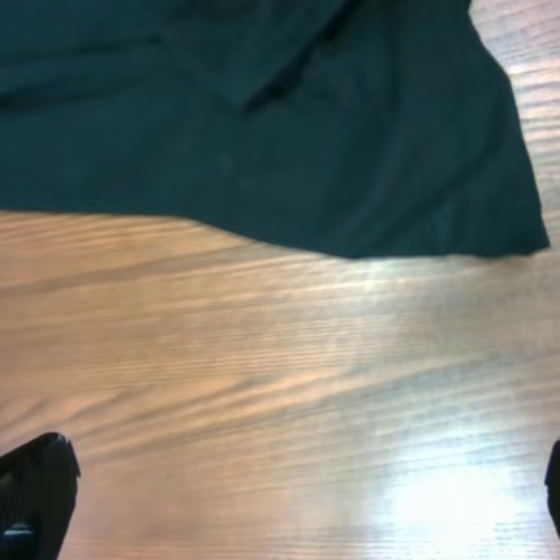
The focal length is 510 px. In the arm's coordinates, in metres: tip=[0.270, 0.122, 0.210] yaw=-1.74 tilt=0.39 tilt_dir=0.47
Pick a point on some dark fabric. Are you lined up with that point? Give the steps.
Dark fabric: pixel (301, 122)
Going straight down, the gripper lands at: (400, 294)
Error right in the image: about -0.061 m
Error up in the image: about 0.104 m
Image right, in the arm's axes = (cos(yaw), sin(yaw)) = (cos(-1.74), sin(-1.74)) = (-0.168, -0.986)
Image up, in the arm's axes = (-sin(yaw), cos(yaw)) = (0.986, -0.168)
Move = error right * image right + error up * image up = -0.061 * (-0.168, -0.986) + 0.104 * (0.986, -0.168) = (0.113, 0.043) m
Goal = tip + move = (0.270, 0.122) + (0.113, 0.043) = (0.383, 0.165) m
Length of the move = sqrt(0.113^2 + 0.043^2) = 0.121 m
Lined up (within 0.02 m)? 0.121 >= 0.02, so no
